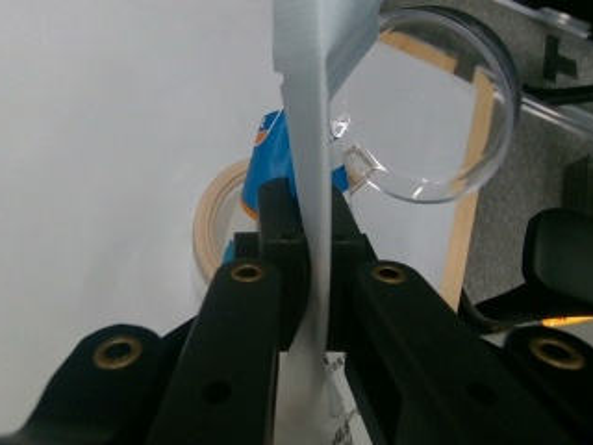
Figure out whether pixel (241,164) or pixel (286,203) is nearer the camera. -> pixel (286,203)
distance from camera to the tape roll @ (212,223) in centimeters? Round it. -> 19
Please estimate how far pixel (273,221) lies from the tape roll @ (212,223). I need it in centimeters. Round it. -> 10
